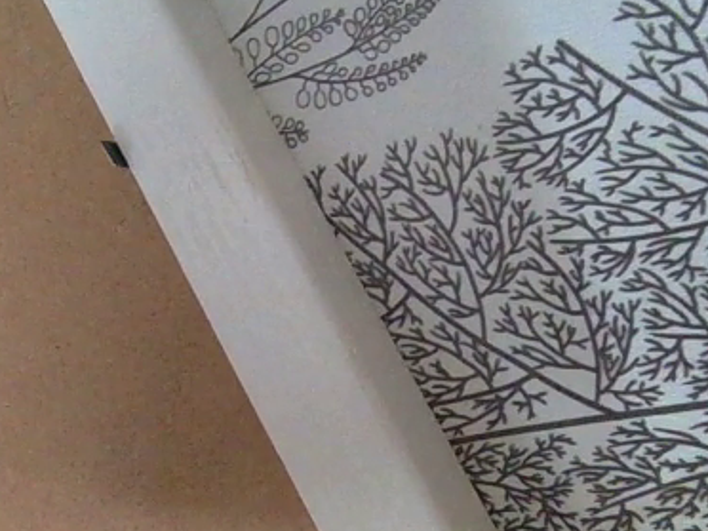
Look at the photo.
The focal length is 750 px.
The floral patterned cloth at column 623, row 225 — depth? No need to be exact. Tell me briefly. Around 4 in.
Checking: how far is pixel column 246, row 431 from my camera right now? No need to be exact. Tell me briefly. 4 in from the camera.
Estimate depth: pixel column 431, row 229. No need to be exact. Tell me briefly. That's 4 in.
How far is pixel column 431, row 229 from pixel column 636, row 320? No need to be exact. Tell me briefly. 1 in
